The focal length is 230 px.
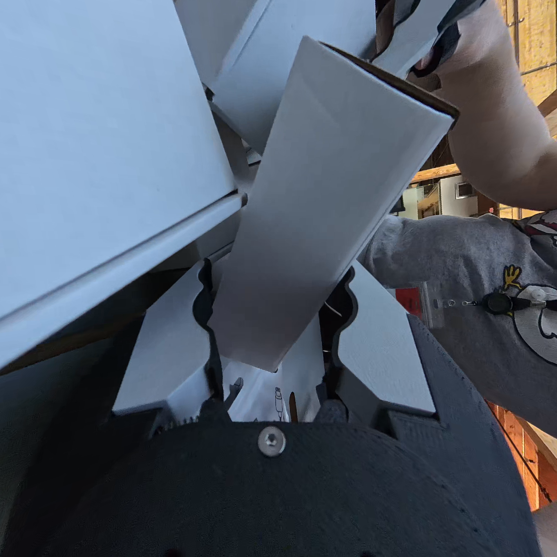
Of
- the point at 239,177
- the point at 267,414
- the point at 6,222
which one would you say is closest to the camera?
the point at 6,222

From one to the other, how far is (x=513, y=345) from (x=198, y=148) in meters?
0.43

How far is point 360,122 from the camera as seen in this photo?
0.07m

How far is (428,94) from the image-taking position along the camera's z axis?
0.07 metres

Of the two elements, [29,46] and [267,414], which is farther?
[267,414]

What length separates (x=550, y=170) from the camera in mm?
318

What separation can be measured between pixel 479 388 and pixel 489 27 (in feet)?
1.37

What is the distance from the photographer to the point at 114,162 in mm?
52

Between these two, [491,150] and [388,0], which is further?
[491,150]

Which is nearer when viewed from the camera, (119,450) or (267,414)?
(119,450)

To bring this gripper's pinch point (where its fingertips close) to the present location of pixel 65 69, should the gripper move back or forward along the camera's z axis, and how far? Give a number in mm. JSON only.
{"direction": "back", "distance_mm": 109}

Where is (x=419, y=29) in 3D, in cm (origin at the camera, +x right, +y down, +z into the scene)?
(9.1, -15.9, 15.0)

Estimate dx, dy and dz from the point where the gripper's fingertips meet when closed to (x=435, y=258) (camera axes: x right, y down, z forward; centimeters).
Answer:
(25.6, -1.7, 22.7)

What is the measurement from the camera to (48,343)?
0.313ft

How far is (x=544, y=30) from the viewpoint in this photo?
4.15 m

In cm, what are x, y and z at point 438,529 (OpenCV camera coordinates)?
(2.7, 4.2, 3.9)

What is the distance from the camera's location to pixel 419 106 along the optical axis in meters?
0.07

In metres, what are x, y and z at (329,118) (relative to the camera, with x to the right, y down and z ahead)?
(0.016, -0.052, 0.076)

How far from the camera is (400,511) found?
4.1 cm

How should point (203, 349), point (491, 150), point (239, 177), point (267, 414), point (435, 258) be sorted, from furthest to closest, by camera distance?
point (435, 258)
point (491, 150)
point (239, 177)
point (267, 414)
point (203, 349)

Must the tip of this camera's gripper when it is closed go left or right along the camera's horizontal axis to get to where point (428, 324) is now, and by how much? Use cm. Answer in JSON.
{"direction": "right", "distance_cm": 22.8}

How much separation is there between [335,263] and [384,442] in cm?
6.6

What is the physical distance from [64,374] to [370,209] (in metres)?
0.14

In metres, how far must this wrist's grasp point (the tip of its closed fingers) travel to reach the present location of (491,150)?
0.36

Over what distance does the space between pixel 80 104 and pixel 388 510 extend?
3.75 inches

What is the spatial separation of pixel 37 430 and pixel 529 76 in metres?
7.25

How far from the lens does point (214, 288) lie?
6.34 inches
